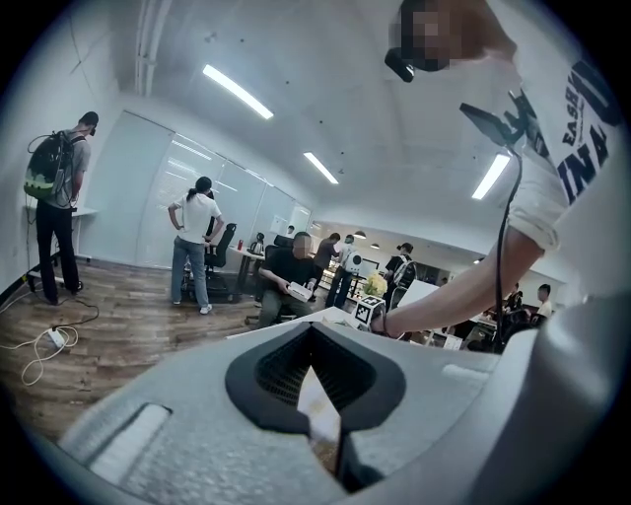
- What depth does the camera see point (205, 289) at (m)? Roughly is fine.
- 1.58 m
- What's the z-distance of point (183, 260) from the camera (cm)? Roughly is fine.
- 146 cm
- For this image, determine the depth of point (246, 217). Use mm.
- 3128 mm
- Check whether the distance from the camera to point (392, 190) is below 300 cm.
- Nope
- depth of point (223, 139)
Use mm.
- 2245 mm
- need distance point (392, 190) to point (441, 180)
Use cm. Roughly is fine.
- 127 cm
